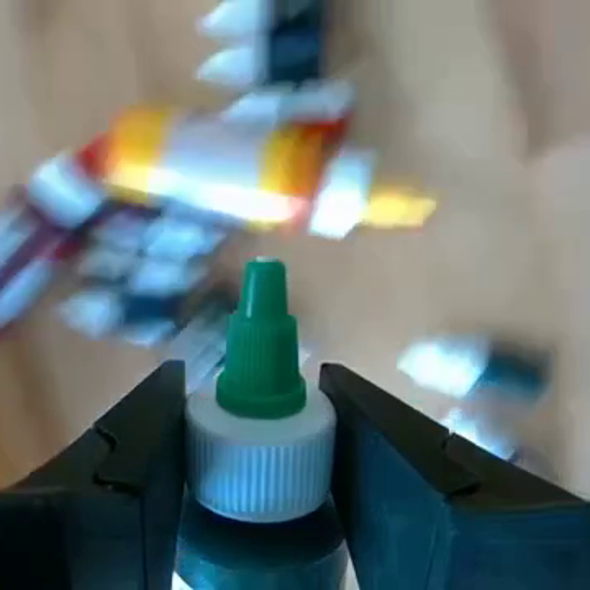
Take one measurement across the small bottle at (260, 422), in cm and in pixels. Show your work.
Physical span ≈ 4.0 cm
Edge pixels: (260, 259), (260, 521)
Span in the image = 521 − 259 = 262 px
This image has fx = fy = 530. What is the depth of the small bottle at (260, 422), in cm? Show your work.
Distance = focal length × physical span ÷ span in the image = 530 × 4.0 ÷ 262 = 8.1 cm
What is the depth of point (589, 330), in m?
0.199
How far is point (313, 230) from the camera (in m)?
0.215
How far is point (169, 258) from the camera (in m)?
0.217
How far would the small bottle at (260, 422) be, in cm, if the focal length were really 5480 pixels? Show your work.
Distance = focal length × physical span ÷ span in the image = 5480 × 4.0 ÷ 262 = 83.7 cm
